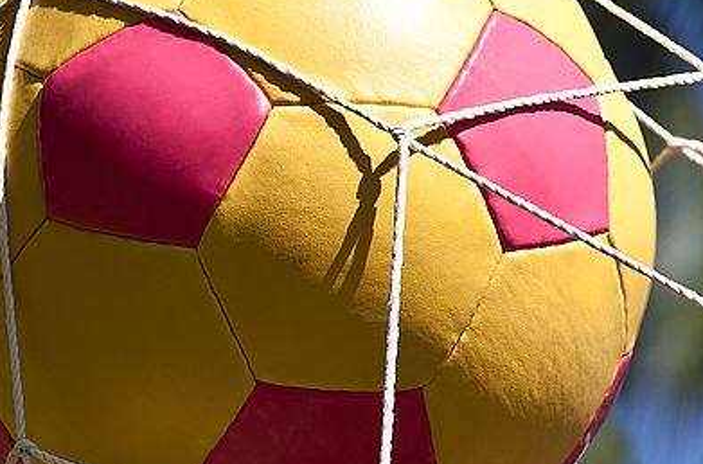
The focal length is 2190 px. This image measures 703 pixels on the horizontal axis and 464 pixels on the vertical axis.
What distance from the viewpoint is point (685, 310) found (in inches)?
509

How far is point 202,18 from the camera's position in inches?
126

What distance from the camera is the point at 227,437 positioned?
314 cm

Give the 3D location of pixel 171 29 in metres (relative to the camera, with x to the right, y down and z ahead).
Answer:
(-0.26, -0.29, 3.20)

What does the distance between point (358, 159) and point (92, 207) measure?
0.38 meters

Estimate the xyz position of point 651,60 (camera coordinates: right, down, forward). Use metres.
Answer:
(1.73, -0.99, 12.54)

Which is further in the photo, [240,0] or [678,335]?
[678,335]

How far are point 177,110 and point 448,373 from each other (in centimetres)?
54

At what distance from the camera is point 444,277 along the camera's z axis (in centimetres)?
314

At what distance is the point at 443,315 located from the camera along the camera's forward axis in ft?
10.3

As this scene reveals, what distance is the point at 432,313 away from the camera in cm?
314

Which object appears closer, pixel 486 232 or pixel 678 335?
pixel 486 232

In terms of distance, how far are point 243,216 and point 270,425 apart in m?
0.30

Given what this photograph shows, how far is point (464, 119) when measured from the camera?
3.18 m

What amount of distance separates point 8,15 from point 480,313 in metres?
0.85

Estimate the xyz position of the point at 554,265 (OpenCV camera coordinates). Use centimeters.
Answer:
(30, 5, 325)

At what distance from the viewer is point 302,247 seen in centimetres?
307

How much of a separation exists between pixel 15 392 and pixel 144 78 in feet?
1.58

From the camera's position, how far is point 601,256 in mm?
3349

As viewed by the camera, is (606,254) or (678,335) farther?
(678,335)

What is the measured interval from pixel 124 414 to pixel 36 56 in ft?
1.80
